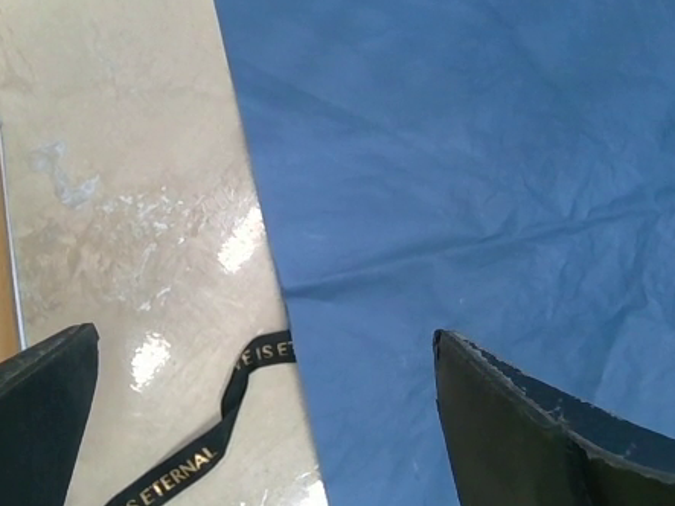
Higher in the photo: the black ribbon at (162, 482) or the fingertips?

the fingertips

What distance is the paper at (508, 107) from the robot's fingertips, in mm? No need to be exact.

387

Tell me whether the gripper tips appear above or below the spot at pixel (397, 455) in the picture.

above

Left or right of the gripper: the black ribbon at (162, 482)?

left

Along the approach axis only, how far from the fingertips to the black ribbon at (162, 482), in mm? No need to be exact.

70

